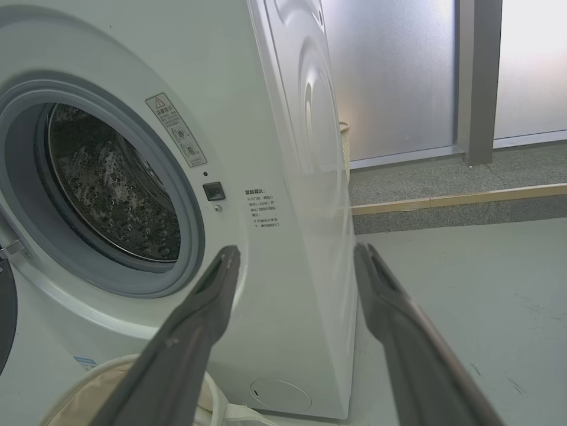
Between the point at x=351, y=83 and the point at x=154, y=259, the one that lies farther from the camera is the point at x=351, y=83.
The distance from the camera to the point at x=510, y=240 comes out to 818 mm.
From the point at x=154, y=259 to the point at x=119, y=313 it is 111 mm.
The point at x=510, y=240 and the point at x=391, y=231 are 344 mm apart.
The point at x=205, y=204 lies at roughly 352 mm from the camera.
